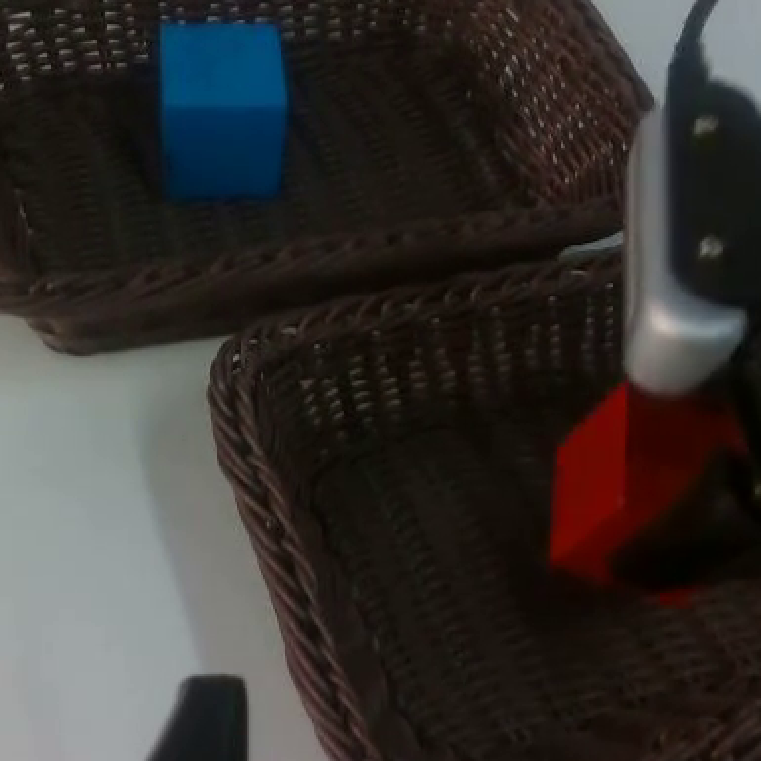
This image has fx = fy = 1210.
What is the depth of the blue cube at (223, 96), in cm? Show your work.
Actual size ≈ 6.9 cm
Edges: (223, 24), (223, 196)
Apparent size = 196 - 24 = 172 px
Depth = focal length × actual size / apparent size = 1210 × 6.9 / 172 = 48.5 cm
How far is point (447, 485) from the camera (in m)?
0.46
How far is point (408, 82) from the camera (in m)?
0.57
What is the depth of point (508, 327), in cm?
45.7
